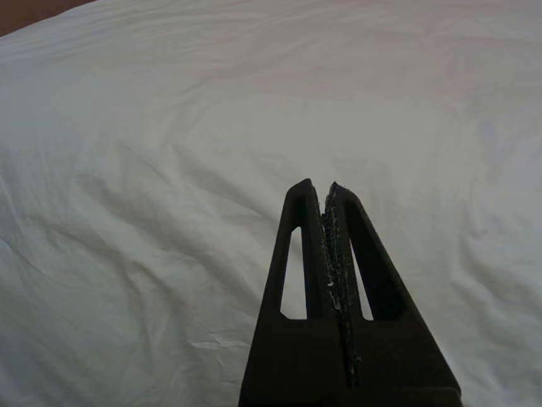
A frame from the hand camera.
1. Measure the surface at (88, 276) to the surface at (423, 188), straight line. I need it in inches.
That's roughly 13.4 in.
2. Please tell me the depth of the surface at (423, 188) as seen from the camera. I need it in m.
Depth: 0.368 m.
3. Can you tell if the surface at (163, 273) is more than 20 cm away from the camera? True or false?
true
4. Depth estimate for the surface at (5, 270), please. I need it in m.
Maybe 0.444 m.
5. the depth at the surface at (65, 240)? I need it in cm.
About 41.9 cm from the camera.
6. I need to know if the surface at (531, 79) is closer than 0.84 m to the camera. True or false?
true
